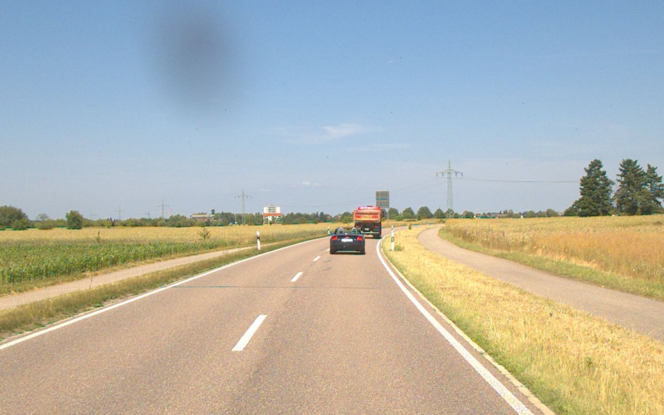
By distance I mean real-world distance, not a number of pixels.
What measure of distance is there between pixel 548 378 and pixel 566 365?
782mm

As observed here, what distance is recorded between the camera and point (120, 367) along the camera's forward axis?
28.9ft

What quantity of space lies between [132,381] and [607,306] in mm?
12978

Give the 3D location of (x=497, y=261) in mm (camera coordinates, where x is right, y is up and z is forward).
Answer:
(7840, -2437, 38968)

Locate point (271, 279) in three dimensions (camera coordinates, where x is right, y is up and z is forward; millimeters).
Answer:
(-1656, -1886, 22770)

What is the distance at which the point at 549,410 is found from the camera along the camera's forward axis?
7030mm

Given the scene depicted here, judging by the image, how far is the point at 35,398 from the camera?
7191 mm

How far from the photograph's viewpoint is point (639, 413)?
6415mm

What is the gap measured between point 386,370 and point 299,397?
167 centimetres

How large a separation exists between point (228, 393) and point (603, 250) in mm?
26220

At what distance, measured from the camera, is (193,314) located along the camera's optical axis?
13.9m

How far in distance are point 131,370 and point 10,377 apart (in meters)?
1.18

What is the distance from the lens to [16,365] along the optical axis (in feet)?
29.2

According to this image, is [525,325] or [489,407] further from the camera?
[525,325]

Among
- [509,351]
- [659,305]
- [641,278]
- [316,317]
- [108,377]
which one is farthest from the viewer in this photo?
[641,278]

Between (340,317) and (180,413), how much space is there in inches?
284

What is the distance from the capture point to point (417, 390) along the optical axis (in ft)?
25.1

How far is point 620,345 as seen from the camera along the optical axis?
1091cm

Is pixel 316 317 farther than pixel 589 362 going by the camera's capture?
Yes

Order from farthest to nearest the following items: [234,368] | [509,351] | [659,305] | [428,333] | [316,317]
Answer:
[659,305] → [316,317] → [428,333] → [509,351] → [234,368]

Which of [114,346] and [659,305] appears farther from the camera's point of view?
[659,305]

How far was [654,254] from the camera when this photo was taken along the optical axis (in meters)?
26.5

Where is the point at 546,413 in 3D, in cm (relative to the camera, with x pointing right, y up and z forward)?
(178, -164, 682)
